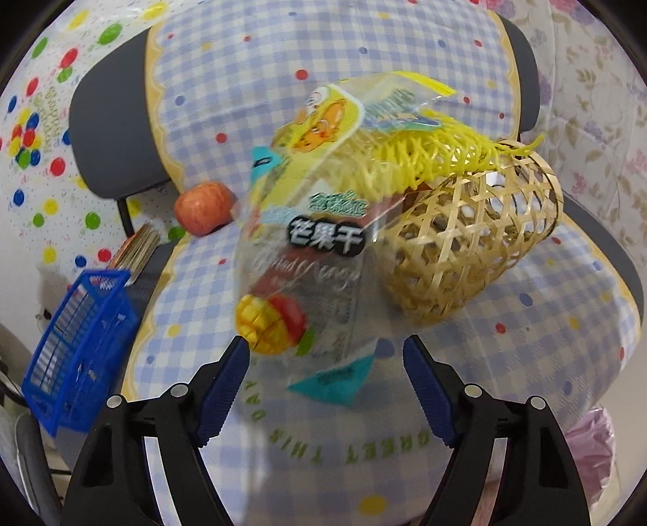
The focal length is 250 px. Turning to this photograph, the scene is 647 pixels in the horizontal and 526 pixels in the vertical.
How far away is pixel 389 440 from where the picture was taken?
112 mm

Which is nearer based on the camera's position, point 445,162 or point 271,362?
point 445,162

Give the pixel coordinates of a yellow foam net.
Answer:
[409,166]

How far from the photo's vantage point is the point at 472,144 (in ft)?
0.40

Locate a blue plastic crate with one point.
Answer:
[76,348]

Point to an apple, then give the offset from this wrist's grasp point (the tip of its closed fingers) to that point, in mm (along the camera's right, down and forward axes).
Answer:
(204, 208), offset (-150, -117, 145)

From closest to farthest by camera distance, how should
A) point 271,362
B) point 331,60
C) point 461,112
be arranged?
point 271,362 → point 331,60 → point 461,112

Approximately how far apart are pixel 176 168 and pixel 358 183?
11.61 inches

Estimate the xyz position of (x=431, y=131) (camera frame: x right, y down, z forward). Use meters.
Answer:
(0.063, -0.085, 0.121)

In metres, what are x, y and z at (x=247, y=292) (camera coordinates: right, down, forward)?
(-0.048, 0.010, 0.149)

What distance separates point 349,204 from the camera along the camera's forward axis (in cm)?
12.1

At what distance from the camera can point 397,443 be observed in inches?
4.31

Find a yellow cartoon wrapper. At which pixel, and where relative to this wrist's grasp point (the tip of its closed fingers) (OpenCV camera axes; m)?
(323,121), offset (-0.001, -0.129, 0.002)

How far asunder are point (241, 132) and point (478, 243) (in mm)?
292

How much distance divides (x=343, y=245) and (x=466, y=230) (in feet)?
0.22

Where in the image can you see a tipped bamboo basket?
(468, 251)

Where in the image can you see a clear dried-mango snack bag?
(307, 279)

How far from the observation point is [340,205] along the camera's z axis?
12.2 centimetres

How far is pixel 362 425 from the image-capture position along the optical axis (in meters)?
0.12

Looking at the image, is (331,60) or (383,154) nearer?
(383,154)

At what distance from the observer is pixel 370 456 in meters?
0.11

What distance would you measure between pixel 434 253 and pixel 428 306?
1.15 inches

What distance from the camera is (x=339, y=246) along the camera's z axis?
0.12 m
